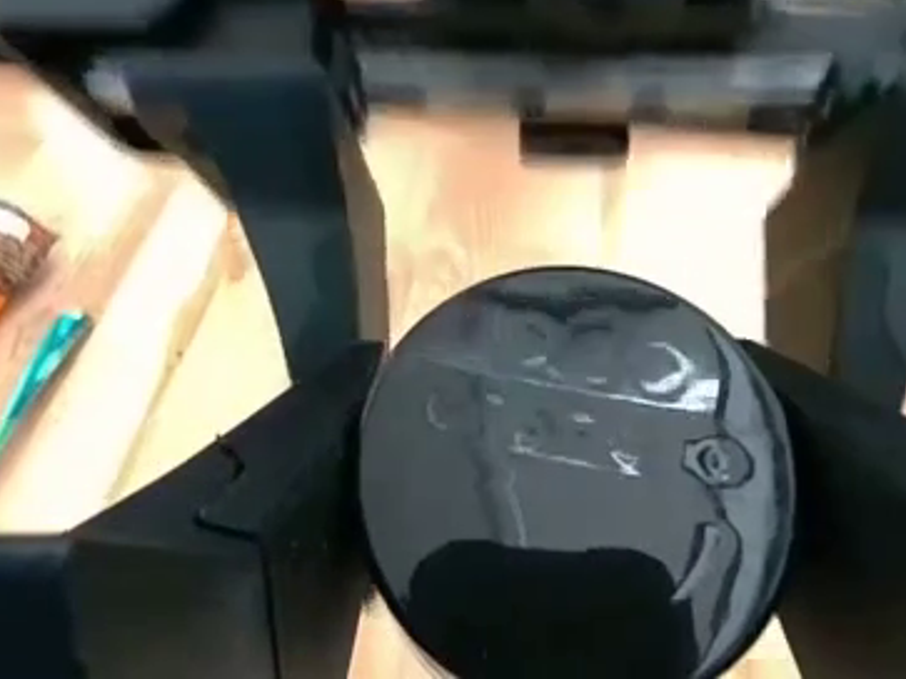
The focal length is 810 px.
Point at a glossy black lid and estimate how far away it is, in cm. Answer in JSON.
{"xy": [577, 475], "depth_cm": 7.6}
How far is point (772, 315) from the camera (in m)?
0.139
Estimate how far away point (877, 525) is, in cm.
6.8
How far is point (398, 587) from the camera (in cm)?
7.2
